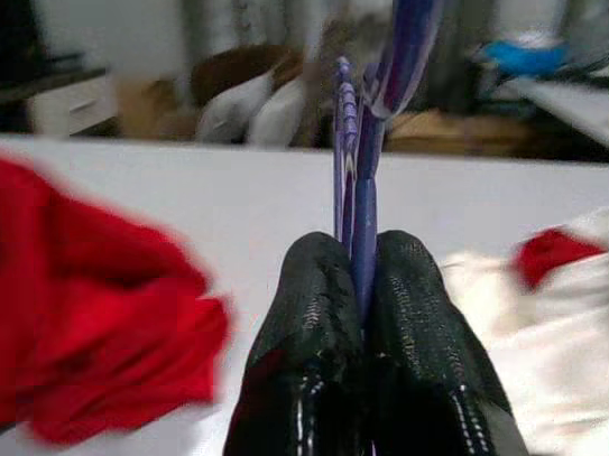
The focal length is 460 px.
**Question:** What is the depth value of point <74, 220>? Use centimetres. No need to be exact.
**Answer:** 27cm

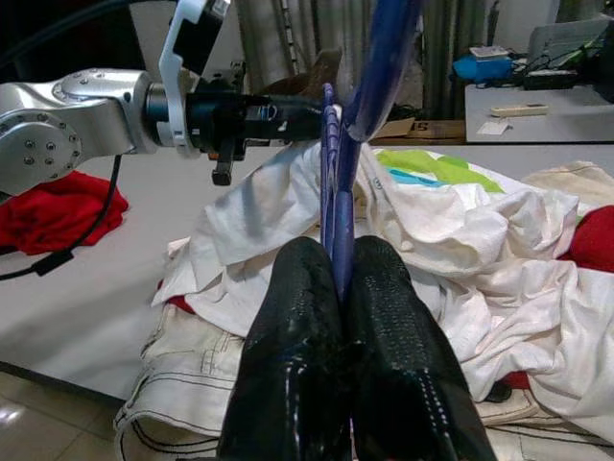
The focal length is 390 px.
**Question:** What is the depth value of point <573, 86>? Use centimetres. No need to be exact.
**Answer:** 117cm

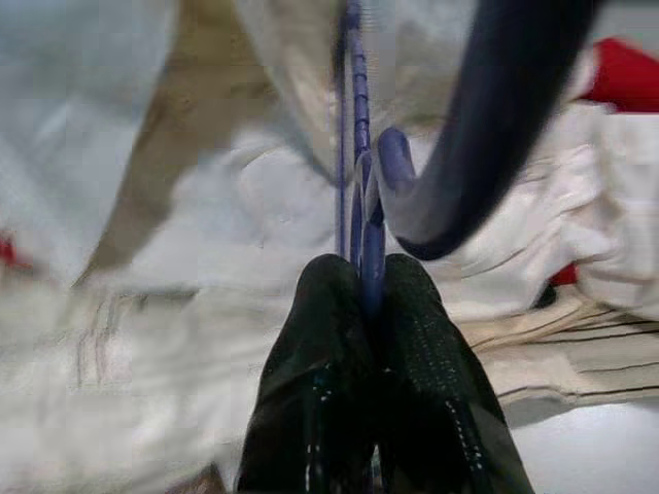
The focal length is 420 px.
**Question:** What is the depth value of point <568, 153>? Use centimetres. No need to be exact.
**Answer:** 21cm

